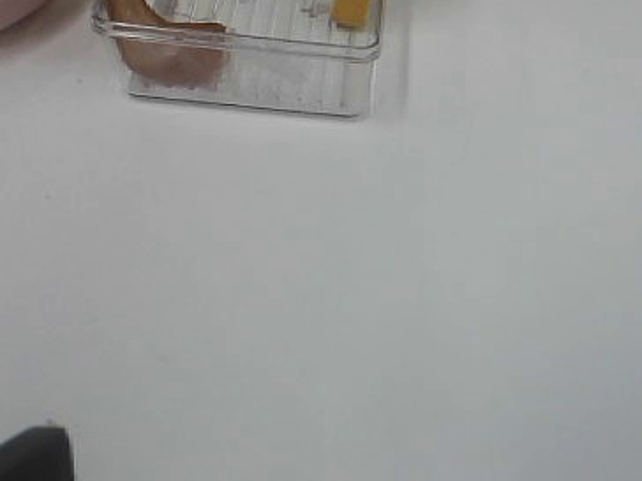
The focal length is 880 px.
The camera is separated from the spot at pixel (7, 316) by 15.0 inches.
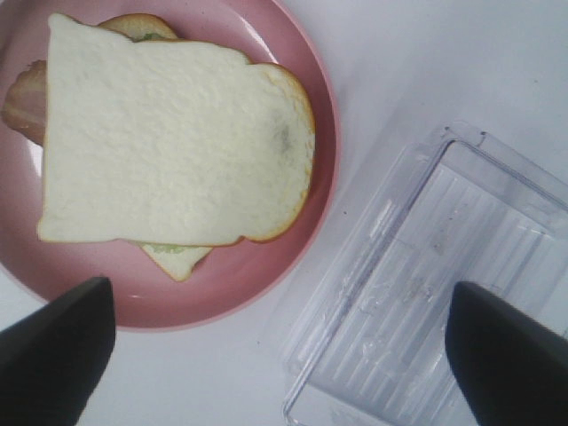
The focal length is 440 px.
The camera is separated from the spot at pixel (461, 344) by 4.5 inches.
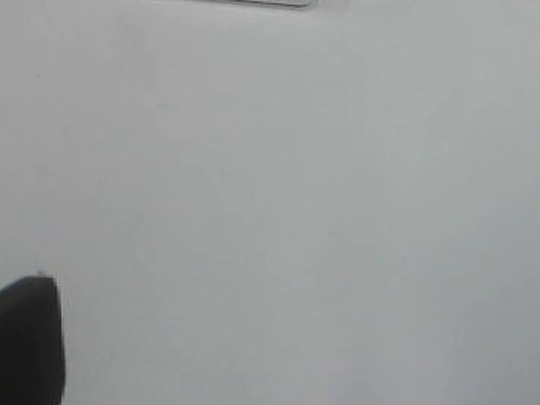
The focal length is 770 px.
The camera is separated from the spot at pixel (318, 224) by 14.6 inches.
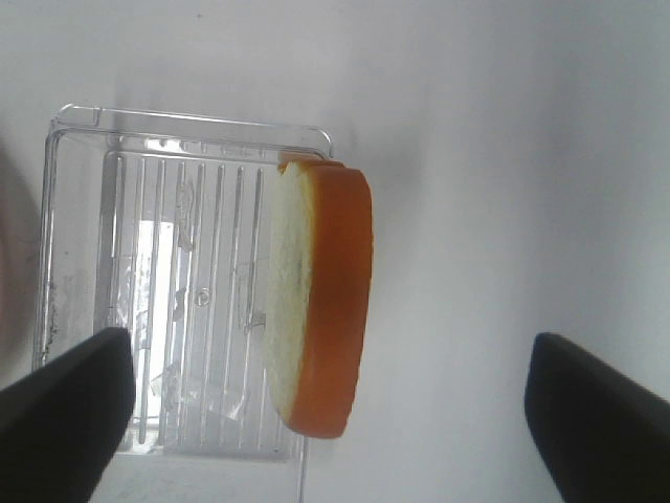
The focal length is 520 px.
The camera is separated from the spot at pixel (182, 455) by 12.0 inches.
